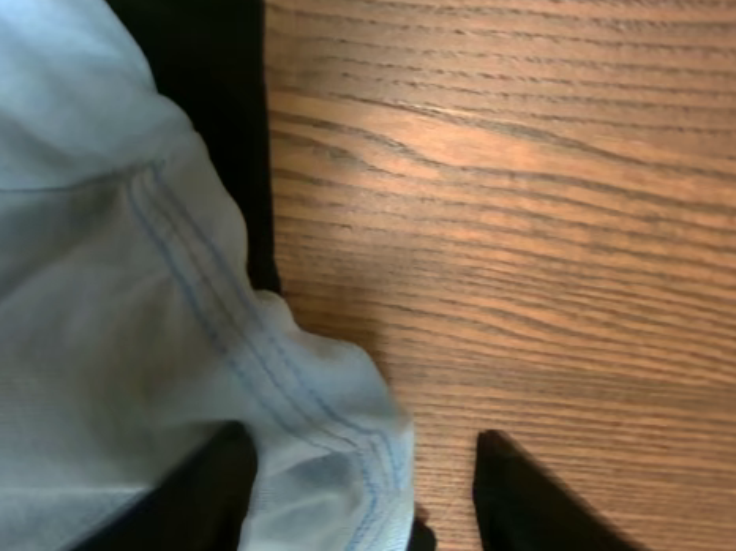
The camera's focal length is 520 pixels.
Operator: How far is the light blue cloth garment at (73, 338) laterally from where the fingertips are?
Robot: It's 74 millimeters to the left.
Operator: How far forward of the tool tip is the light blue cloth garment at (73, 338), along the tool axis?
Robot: That'd be 39 millimeters.
